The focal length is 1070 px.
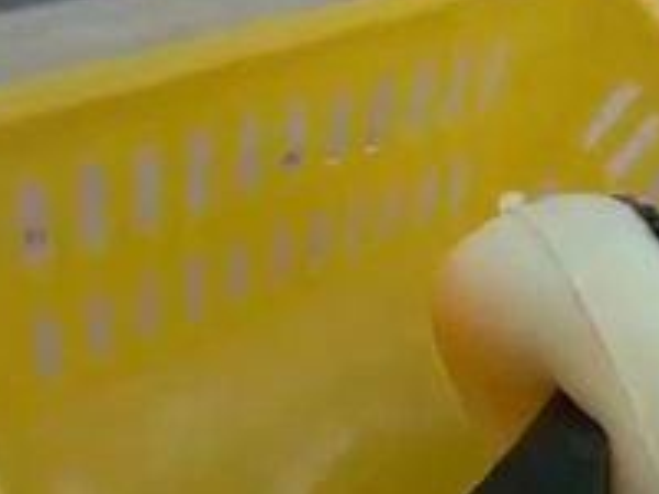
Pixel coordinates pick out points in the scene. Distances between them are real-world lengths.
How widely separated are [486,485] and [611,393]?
0.017 meters

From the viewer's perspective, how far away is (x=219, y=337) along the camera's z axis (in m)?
0.173

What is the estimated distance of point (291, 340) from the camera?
0.577 feet

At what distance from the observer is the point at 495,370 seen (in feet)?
0.353

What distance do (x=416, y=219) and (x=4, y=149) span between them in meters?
0.077

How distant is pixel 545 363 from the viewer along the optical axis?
9.9cm

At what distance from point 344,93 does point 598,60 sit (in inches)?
1.64

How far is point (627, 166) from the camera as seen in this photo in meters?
0.161

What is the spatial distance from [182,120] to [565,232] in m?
0.053

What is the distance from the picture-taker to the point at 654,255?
0.100 m

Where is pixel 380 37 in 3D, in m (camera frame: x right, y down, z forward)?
(0.007, -0.028, 0.144)

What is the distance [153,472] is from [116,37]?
0.269 ft

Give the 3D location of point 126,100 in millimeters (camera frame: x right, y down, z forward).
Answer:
(-22, -17, 128)

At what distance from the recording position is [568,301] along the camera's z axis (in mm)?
98

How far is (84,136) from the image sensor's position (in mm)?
128

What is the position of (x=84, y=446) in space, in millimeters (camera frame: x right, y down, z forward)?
(-34, 28, 162)

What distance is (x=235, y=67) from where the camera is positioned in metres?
0.134
